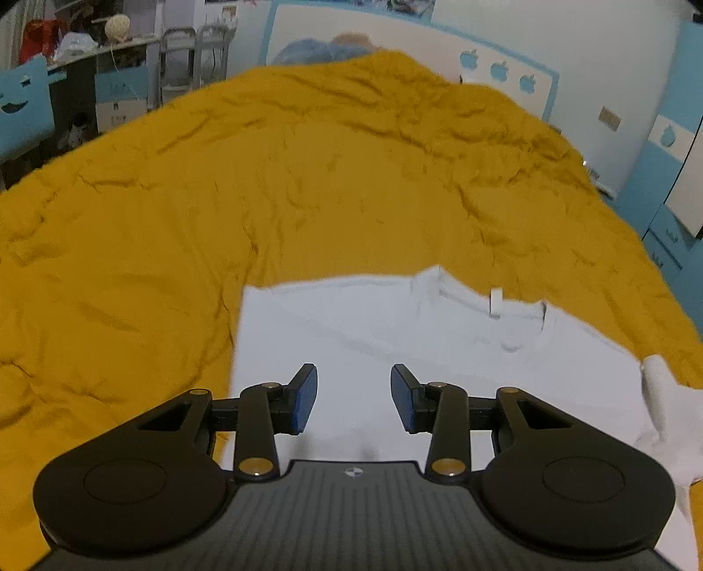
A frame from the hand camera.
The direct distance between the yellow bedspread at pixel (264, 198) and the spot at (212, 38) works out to 55.4 in.
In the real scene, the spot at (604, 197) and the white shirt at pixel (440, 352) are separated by 63.5 in, point to point.
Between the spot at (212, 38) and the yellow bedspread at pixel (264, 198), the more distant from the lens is the spot at (212, 38).
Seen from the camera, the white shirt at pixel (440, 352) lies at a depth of 11.2 in.
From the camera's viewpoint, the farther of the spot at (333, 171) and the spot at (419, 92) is the spot at (419, 92).
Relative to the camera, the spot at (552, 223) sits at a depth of 22.5 in.
